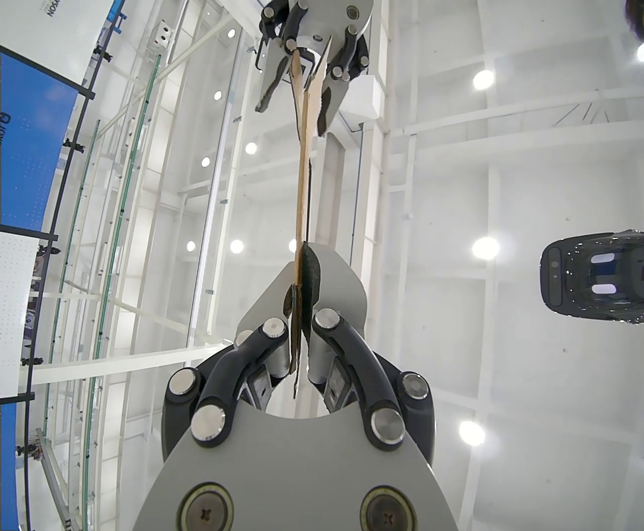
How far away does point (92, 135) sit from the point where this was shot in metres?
4.40
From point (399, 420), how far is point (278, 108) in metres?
4.87
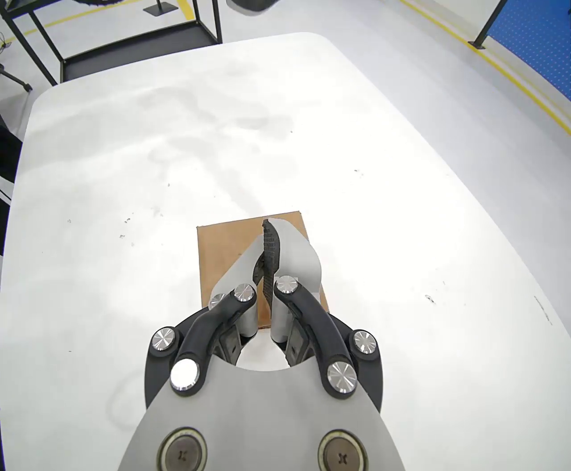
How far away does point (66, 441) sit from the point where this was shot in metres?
0.17
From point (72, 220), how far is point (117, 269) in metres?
0.10
